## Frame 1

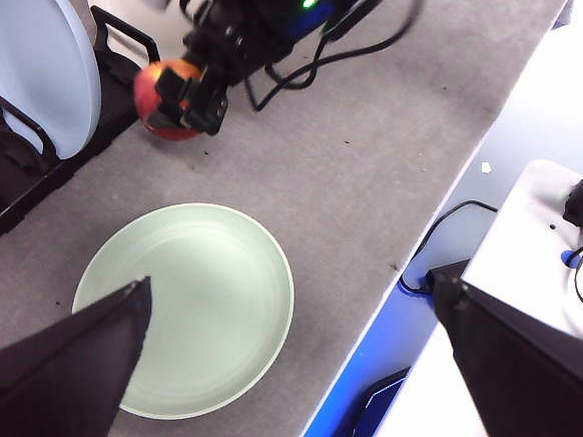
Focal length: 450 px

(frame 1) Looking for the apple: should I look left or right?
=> left
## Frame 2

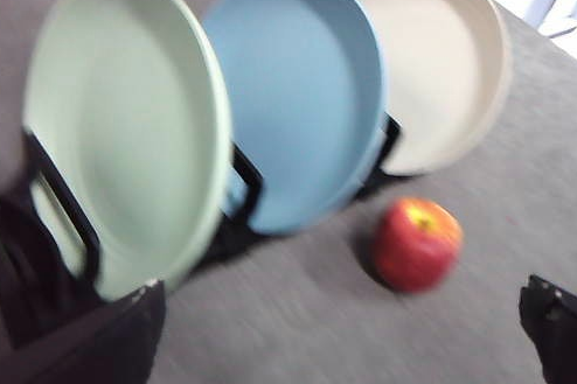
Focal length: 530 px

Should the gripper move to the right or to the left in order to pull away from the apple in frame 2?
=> left
